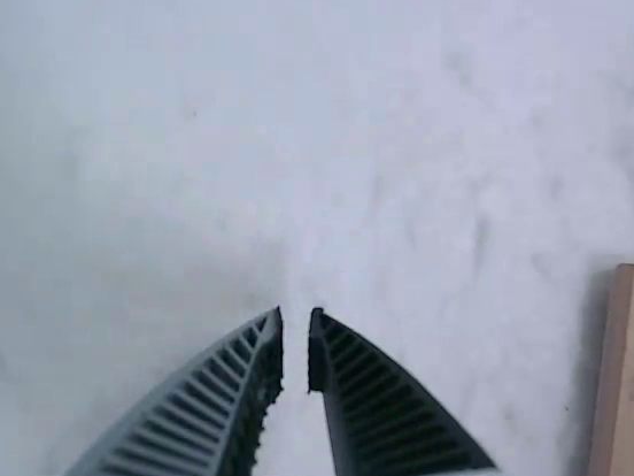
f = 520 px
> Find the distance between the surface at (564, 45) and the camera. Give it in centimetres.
Roughly 15.0 centimetres from the viewpoint.
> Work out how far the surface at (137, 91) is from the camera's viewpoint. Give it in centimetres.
Its depth is about 14.1 centimetres.
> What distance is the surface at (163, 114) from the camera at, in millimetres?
The depth is 141 millimetres.
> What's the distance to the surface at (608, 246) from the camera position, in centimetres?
About 14.9 centimetres.
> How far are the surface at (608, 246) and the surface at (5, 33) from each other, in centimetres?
17.6 centimetres
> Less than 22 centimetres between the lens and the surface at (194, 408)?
yes
